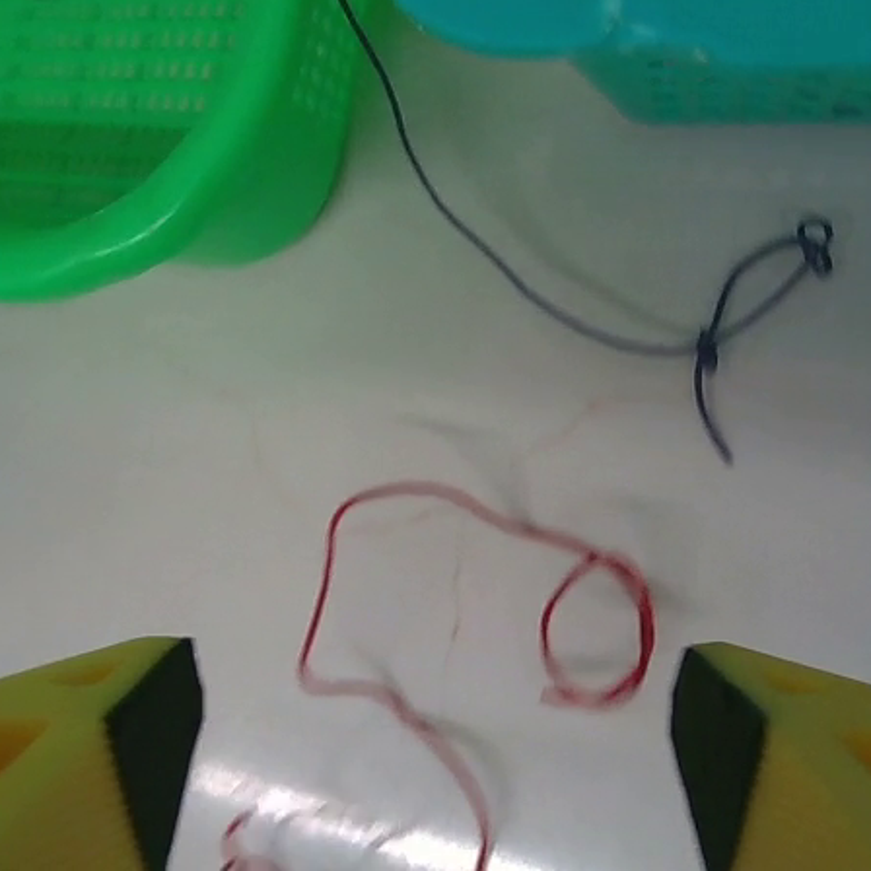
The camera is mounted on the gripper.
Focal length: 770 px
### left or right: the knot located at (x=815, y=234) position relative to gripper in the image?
Right

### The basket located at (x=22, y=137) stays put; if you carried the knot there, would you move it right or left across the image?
Left

